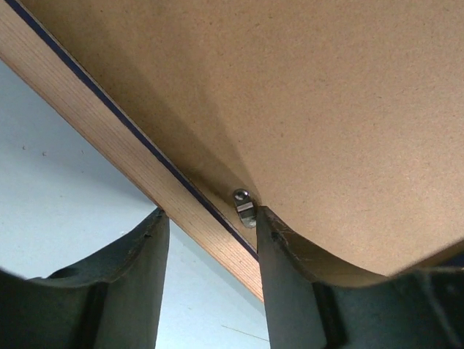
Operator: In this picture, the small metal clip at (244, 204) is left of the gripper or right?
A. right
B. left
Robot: A
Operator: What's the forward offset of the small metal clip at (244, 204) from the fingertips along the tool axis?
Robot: 0.5 cm
